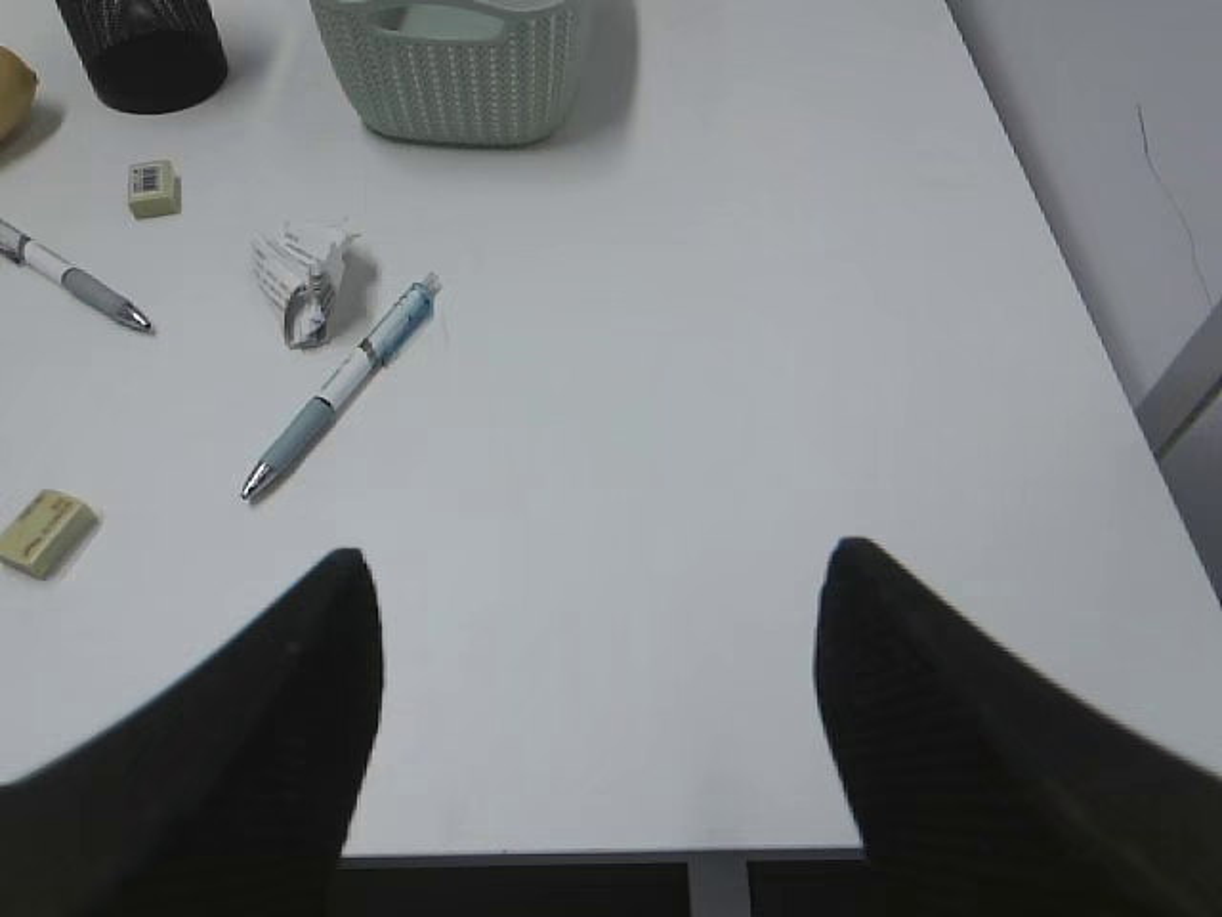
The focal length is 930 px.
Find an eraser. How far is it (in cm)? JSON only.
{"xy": [58, 520], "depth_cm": 37.0}
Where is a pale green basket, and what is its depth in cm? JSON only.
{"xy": [443, 71], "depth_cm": 49.1}
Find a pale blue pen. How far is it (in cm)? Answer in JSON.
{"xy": [409, 314], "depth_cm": 44.9}
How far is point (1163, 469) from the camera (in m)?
0.450
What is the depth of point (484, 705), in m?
0.342
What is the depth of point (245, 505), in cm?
39.0
